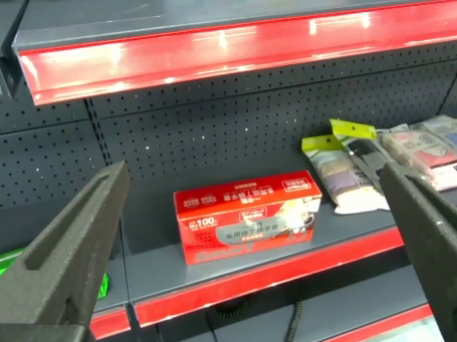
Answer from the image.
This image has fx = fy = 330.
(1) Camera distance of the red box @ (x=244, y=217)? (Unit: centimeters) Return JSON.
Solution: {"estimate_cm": 52.8}
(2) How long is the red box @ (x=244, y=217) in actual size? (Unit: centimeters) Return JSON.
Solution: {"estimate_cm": 23.2}
